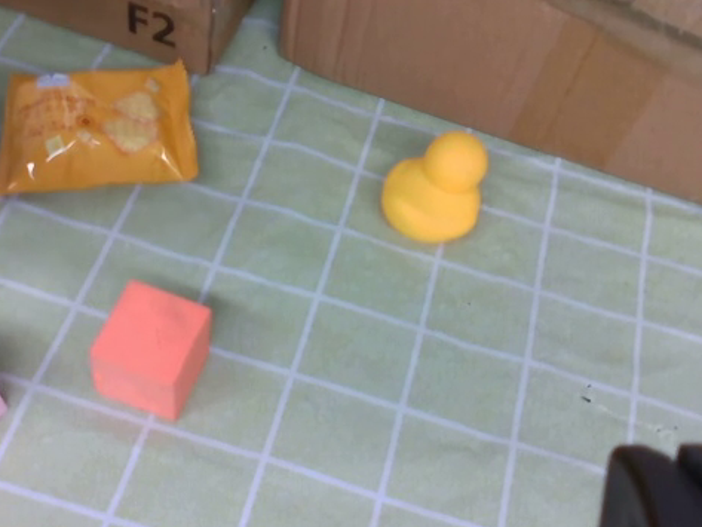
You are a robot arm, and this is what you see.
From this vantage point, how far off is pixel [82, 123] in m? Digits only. 0.399
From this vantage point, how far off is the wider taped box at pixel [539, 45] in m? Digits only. 0.420
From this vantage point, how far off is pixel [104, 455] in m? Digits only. 0.343
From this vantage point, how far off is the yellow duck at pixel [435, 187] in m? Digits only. 0.413
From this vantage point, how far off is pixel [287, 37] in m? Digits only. 0.467
